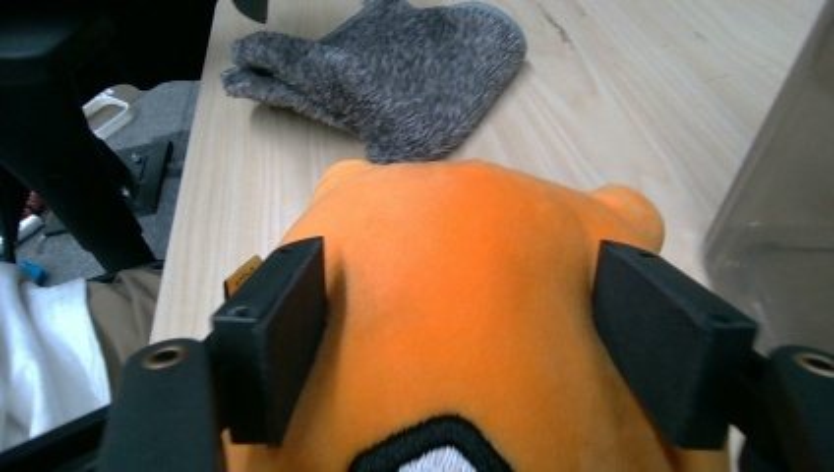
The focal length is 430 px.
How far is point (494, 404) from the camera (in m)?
0.072
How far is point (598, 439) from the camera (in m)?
0.074
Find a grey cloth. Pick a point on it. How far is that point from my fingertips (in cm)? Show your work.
Where the fingertips would meet: pixel (450, 260), depth ≈ 11.2 cm
Grey cloth: pixel (394, 91), depth ≈ 22.4 cm
Ahead = object depth - fingertip depth = 22.4 - 11.2 = 11.2 cm
Right of the fingertips ≈ -2.1 cm
Down from the fingertips ≈ -8.2 cm
Distance = √(ahead² + right² + down²) = √(11.2² + (-2.1)² + (-8.2)²) = 14.0 cm
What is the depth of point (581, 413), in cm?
7.5
